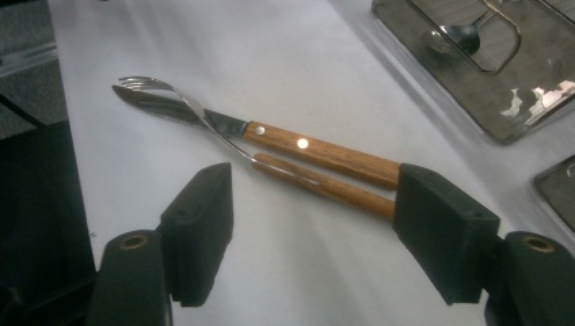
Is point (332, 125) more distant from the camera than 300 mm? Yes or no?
no

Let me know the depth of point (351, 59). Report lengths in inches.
around 8.7 in

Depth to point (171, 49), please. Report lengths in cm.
around 22.4 cm

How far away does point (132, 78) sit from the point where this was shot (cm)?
around 21.2 cm

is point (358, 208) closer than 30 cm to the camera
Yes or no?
yes

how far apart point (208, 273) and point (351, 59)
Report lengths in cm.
around 19.3 cm

